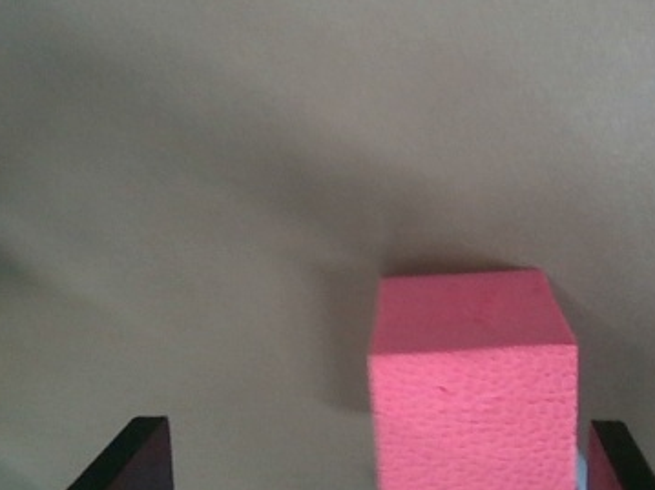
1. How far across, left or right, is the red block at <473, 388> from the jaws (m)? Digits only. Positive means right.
0.024
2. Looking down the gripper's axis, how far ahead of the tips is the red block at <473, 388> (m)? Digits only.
0.038
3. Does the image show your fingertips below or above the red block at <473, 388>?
below
